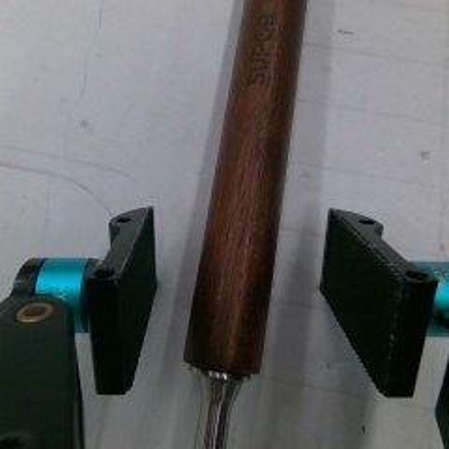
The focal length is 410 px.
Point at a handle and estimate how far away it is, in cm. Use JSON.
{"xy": [247, 188], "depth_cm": 8.5}
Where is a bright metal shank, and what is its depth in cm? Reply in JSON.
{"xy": [216, 412], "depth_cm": 8.1}
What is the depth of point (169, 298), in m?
0.11
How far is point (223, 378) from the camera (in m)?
0.08
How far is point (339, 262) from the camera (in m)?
0.09
